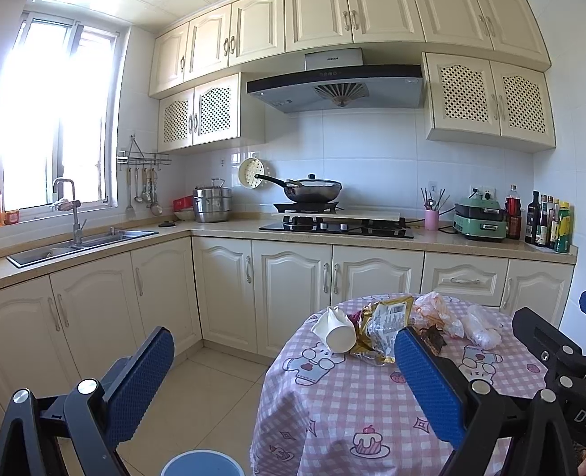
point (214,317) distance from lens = 154.2 centimetres
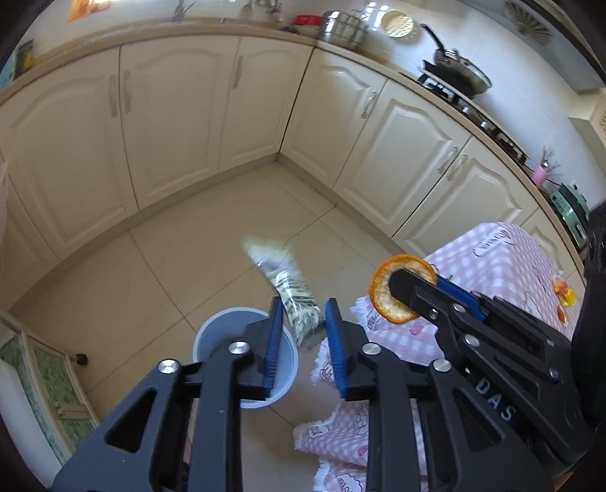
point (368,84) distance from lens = 78.9 centimetres
